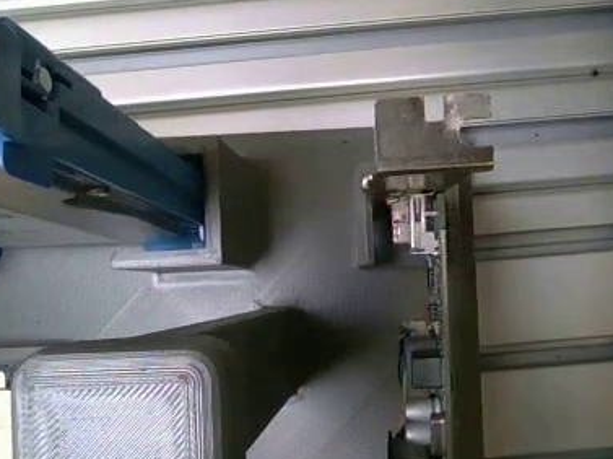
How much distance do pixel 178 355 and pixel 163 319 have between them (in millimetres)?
146

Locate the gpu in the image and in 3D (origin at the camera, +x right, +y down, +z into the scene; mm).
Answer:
(460, 360), at (33, 28, 134)

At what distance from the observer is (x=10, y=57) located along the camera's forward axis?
9.6 cm

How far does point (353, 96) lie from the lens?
23.3 cm

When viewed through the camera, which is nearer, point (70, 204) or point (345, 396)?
point (70, 204)

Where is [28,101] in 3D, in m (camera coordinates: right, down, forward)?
(-0.044, -0.020, 0.107)

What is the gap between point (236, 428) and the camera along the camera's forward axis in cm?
9.2

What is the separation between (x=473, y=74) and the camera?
229 millimetres

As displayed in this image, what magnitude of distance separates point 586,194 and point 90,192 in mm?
165

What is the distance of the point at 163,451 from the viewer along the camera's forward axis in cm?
8.3

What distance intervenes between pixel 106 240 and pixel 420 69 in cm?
12.5

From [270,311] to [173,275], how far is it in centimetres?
4.8

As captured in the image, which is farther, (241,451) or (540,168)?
(540,168)

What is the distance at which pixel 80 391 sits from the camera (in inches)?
3.33

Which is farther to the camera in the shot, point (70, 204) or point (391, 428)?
point (391, 428)

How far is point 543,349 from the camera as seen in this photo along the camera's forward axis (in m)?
0.22

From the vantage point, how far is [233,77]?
0.785 ft

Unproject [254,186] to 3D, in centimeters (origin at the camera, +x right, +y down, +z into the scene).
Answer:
(-1.8, -1.5, 22.6)
